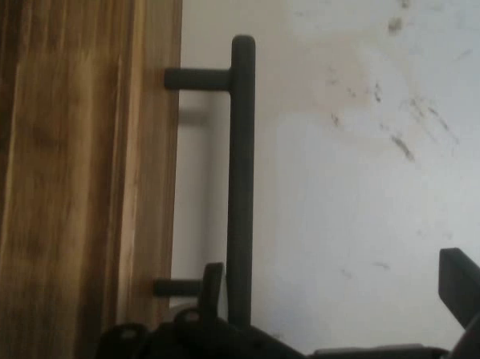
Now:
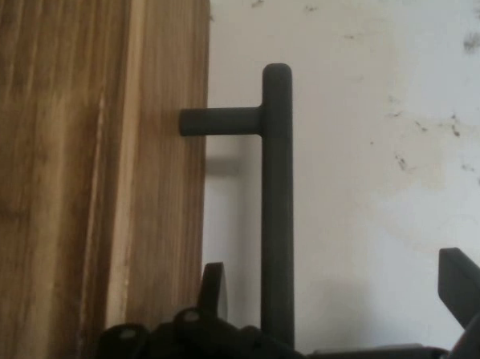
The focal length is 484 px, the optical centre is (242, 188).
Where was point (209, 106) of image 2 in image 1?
[181, 65]
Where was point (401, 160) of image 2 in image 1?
[336, 119]
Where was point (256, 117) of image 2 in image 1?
[227, 79]
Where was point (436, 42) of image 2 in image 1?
[367, 24]
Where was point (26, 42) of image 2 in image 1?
[57, 8]
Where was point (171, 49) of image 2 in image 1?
[160, 18]
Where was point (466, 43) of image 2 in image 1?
[390, 26]
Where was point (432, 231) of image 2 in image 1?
[355, 175]
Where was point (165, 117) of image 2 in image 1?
[157, 74]
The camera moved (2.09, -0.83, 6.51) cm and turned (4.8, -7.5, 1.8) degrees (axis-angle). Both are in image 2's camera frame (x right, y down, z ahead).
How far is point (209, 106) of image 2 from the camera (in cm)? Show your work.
Match in image 1: (181, 65)
Lens distortion: small
Without the rotation = (181, 65) rotated by (-4.8, 7.5, -1.8) degrees = (242, 109)
Parallax in x = 242 − 209 = 33 px
Pixels from centre = 242 − 242 = 0 px
Depth = (focal length × move right − pixels from centre × move ahead) / parallax = (484 × 2.09 − 0 × 6.51) / 33 = (1011.56 − 0) / 33 = 1011.56 / 33 = 30.7 cm
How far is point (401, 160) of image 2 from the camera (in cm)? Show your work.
Match in image 1: (336, 119)
Lens distortion: small
Without the rotation = (336, 119) rotated by (-4.8, 7.5, -1.8) degrees = (401, 154)
Parallax in y = 154 − 160 = -6 px, too small to triangulate
Estimated depth ≈ 28.1 cm
